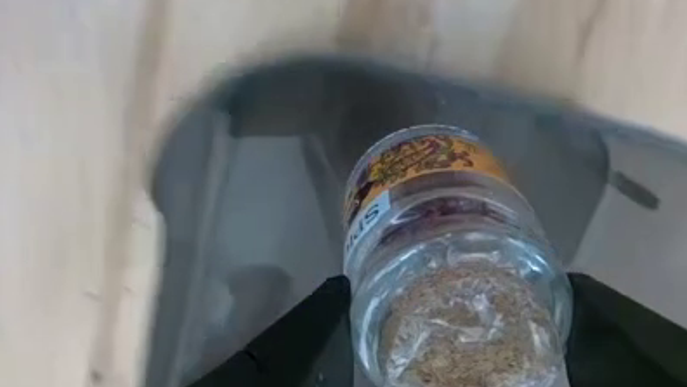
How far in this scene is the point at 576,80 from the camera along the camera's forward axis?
161 millimetres

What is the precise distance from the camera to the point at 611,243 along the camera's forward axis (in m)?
0.187

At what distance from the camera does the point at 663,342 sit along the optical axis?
71mm

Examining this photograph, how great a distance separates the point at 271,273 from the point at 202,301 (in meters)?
0.023

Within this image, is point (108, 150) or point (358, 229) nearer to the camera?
point (358, 229)

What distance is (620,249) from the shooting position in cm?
18.9

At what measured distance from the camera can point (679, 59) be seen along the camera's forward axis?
161mm

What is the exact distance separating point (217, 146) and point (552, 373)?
10.6cm

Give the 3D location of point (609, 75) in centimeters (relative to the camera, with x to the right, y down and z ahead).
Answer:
(8.0, -3.5, 16.1)

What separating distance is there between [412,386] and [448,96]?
0.091 metres

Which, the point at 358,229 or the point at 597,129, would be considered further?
the point at 597,129

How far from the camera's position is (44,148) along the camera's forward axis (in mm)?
154

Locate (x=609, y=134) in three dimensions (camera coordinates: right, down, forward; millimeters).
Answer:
(84, -19, 170)

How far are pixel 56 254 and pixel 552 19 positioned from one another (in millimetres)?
155

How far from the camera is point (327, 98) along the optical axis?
0.156 m

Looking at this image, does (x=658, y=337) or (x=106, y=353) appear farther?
(x=106, y=353)

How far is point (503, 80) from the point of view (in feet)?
0.523
